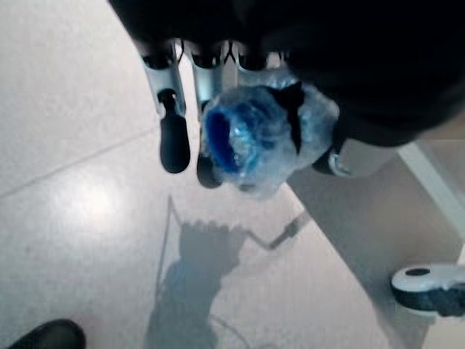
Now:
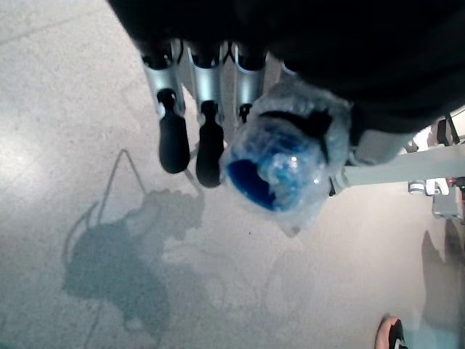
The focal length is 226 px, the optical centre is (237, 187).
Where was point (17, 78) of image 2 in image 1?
[143, 188]
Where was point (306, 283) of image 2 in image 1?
out of view
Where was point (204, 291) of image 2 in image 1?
out of view
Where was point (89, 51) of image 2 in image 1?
hidden
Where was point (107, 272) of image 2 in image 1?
out of view
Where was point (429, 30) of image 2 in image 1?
on the gripper
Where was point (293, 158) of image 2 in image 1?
moved
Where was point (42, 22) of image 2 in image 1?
hidden
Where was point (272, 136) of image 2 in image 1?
moved
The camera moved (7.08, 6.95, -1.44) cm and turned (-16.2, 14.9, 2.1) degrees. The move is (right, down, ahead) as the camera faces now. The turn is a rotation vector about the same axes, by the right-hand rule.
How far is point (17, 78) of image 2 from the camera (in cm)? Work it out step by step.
In image 1: (143, 188)
Lens distortion: small
With the camera's turn undone = (143, 188) rotated by (16.2, -14.9, -2.1) degrees = (56, 122)
Disparity in y = 122 − 78 = 44 px
Pixels from centre = 122 − 187 = -65 px
Depth = (focal length × move down − pixels from centre × move ahead) ÷ disparity = (226 × 6.95 − (-65) × (-1.44)) ÷ 44 = (1570.7 − 93.6) ÷ 44 = 1477.1 ÷ 44 = 33.6 cm
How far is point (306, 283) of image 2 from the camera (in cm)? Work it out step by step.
In image 1: out of view, so can't triangulate
Depth ≈ 58.1 cm
